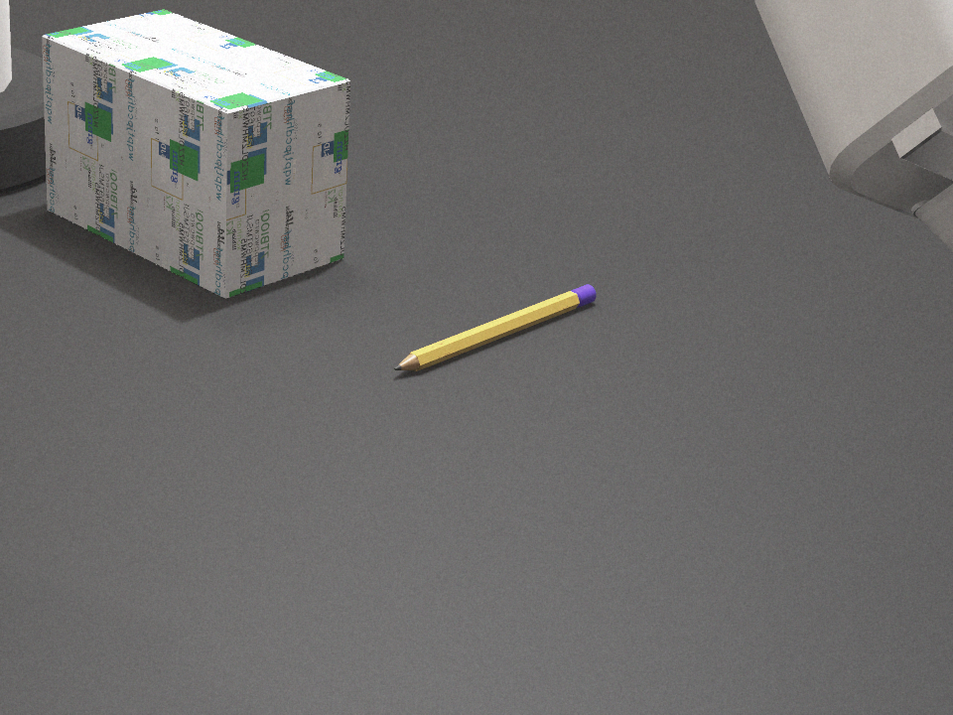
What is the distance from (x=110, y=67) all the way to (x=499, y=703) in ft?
1.17

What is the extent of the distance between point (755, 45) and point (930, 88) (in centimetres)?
76.3

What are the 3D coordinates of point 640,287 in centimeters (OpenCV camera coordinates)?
(6.8, -2.9, 85.2)

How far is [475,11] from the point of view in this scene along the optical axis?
1195mm

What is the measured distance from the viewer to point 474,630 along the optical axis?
0.62 m

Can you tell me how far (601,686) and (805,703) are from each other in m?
0.06

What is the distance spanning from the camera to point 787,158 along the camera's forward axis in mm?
1004

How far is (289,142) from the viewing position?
2.659ft

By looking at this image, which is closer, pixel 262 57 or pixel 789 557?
pixel 789 557

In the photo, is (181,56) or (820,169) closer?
(181,56)

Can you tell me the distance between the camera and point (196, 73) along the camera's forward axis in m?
0.82

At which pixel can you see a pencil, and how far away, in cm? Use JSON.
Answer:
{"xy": [497, 329], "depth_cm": 79.4}

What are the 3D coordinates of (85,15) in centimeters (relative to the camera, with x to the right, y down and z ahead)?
(-21.7, -19.0, 114.0)

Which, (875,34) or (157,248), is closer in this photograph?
(875,34)

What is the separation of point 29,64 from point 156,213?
164mm

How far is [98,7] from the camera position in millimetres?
1155

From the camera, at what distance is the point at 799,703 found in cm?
59.2

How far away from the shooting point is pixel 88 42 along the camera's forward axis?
0.84 meters
